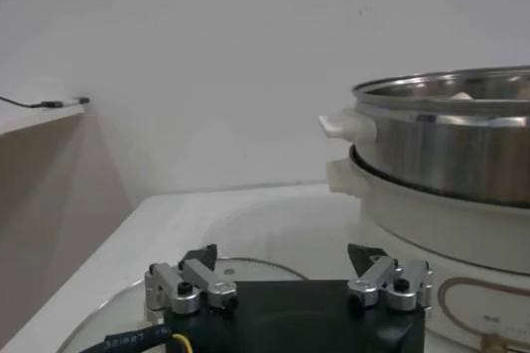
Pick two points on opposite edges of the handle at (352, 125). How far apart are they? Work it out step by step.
Physical span ≈ 5.2 cm
Edges: (321, 125), (375, 125)
Apparent span = 375 - 321 = 54 px
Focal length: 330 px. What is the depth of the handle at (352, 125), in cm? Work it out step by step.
Depth = focal length · physical span / apparent span = 330 · 5.2 / 54 = 31.8 cm
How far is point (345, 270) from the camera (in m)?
0.408
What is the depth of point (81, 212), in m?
0.751
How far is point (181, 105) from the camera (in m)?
0.659
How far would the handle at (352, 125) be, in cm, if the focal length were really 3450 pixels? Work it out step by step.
Depth = focal length · physical span / apparent span = 3450 · 5.2 / 54 = 332.2 cm
